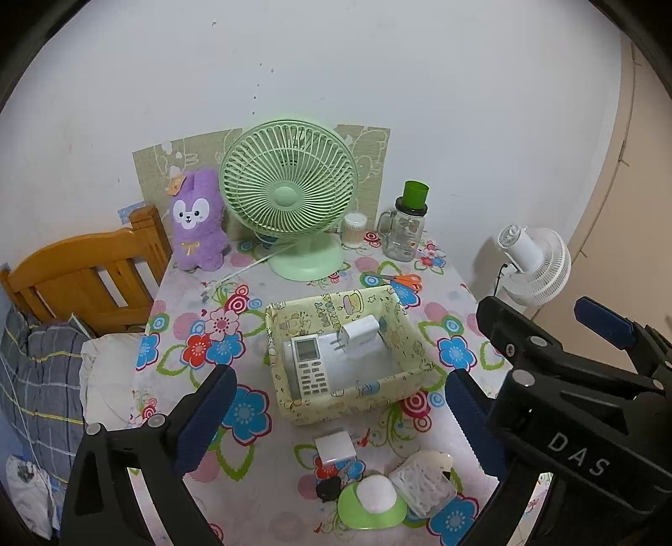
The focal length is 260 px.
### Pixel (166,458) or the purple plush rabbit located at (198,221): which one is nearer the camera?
pixel (166,458)

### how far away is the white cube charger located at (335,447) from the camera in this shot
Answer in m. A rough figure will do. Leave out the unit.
0.29

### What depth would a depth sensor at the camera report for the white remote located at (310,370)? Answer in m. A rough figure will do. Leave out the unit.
0.37

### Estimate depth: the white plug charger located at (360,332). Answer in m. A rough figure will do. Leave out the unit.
0.39

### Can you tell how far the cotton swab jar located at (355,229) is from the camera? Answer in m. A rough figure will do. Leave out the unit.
0.59

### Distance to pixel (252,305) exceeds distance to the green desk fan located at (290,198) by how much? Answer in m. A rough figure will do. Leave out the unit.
0.13

